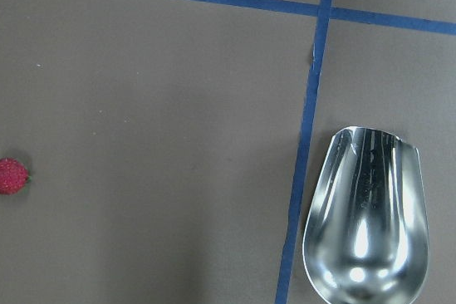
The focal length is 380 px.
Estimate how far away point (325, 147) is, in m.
0.332
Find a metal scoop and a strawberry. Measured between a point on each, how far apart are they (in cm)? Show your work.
Metal scoop: pixel (372, 227), depth ≈ 31.2 cm
Strawberry: pixel (5, 176), depth ≈ 31.9 cm
Gap in the image plane ≈ 30.5 cm
Depth gap = 31.9 - 31.2 = 0.7 cm
Distance = sqrt(gap in the image plane^2 + depth gap^2) = sqrt(30.5^2 + 0.7^2) = 30.5 cm
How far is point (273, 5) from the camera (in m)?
0.330
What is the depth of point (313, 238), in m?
0.318
